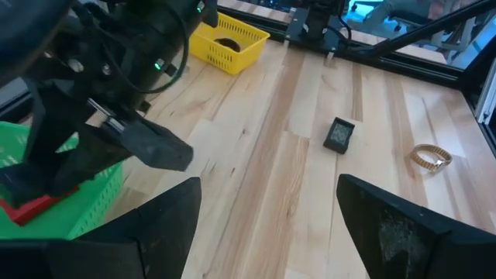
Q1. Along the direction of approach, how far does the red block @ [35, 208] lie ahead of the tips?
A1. 4.9 inches

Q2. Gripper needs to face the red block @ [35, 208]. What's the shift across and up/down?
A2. left by 9.3 inches; down by 3.9 inches

